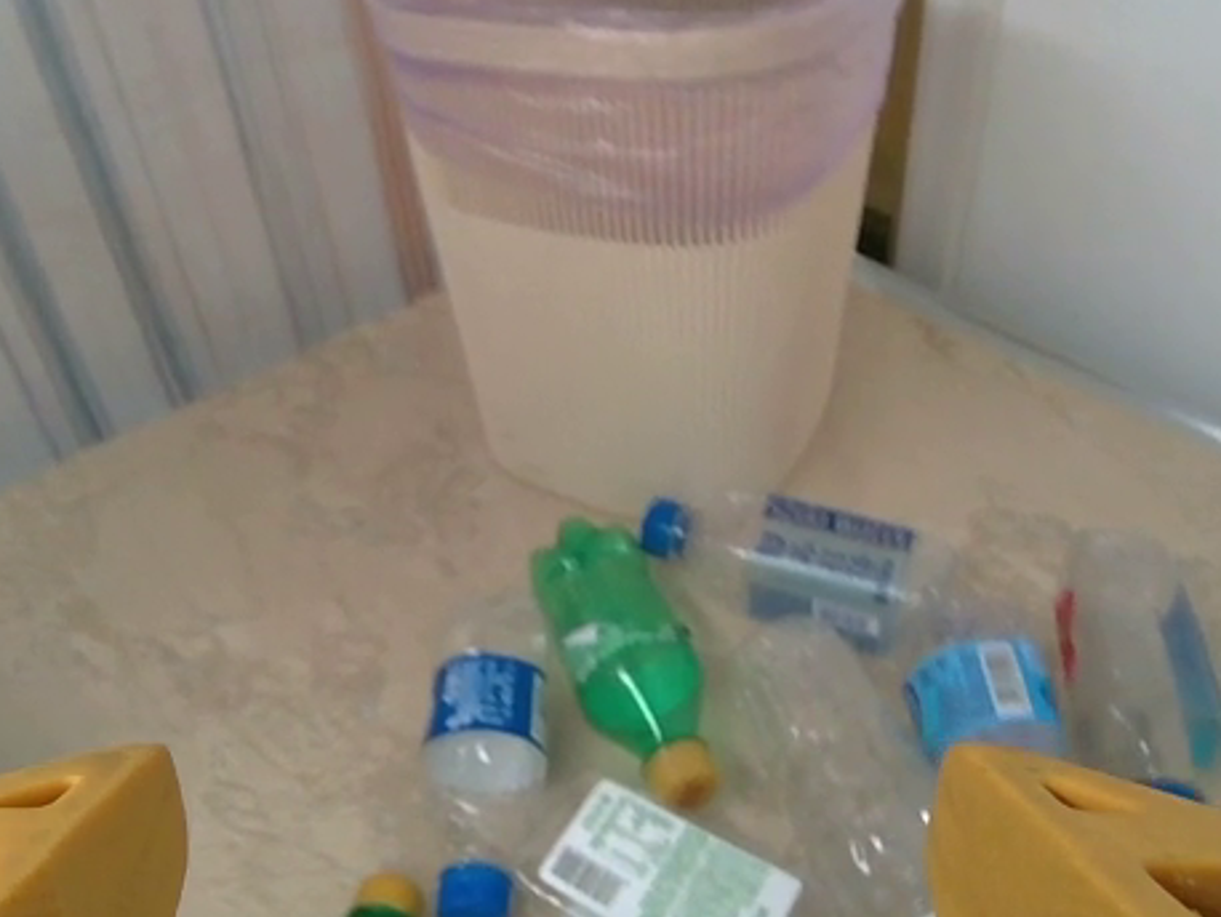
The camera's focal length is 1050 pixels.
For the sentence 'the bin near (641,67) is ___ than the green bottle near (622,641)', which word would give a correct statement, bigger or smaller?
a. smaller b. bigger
b
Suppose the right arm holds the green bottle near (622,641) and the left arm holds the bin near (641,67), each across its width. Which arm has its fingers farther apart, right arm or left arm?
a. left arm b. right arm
a
